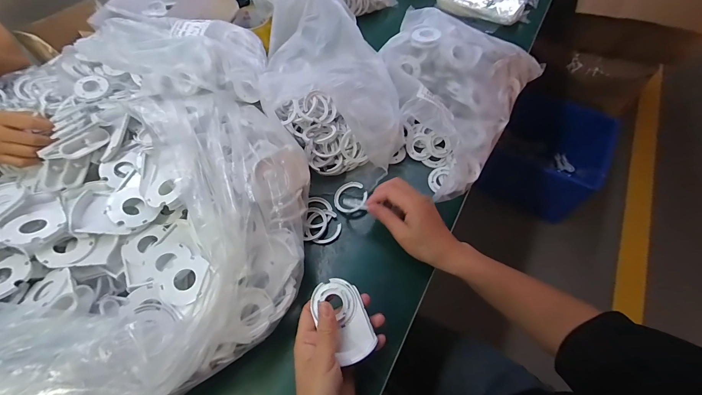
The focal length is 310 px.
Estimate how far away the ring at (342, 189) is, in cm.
45.5
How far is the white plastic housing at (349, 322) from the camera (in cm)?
32.2
